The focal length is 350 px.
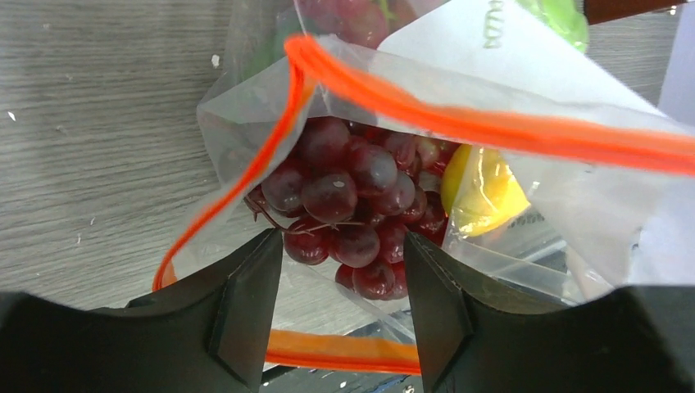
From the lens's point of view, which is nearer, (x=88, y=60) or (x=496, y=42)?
(x=496, y=42)

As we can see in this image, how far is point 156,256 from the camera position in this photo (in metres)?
0.18

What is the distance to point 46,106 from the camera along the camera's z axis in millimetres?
139

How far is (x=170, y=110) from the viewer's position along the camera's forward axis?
0.16m

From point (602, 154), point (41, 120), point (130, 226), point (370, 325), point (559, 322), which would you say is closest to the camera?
point (559, 322)

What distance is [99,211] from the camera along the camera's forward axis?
0.16 metres

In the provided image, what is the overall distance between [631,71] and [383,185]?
1.299ft

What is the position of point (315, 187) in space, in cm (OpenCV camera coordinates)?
(-1.2, -0.4, 13.4)

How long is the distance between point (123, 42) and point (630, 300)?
181 millimetres

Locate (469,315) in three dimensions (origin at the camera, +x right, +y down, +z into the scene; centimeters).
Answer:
(2.6, 2.5, 7.5)

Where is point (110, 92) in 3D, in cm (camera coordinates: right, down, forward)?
(-10.0, -4.4, 14.8)

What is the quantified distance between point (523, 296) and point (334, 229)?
8.4 centimetres

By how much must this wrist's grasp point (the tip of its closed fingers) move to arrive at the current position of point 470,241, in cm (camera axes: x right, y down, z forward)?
(6.8, 0.5, 3.6)

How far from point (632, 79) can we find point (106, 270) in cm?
50.4

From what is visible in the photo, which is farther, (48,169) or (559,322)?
(48,169)

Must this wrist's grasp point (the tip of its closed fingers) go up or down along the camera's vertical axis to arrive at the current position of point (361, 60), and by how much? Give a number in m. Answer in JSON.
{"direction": "up", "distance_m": 0.061}

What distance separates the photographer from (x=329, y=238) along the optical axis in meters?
0.15

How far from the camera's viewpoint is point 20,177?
14.1 centimetres

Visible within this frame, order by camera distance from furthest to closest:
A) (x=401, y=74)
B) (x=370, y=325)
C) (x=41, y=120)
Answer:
1. (x=370, y=325)
2. (x=41, y=120)
3. (x=401, y=74)

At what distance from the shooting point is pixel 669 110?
43.4cm

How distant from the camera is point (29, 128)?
0.14 meters

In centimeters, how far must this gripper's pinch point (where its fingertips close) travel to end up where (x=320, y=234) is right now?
0.9

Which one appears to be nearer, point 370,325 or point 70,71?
point 70,71

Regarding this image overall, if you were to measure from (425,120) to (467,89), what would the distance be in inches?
0.60

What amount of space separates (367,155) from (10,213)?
147 mm

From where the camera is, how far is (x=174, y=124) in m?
0.17

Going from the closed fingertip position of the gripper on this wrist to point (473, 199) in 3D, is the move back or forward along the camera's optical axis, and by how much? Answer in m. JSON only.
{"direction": "forward", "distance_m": 0.027}
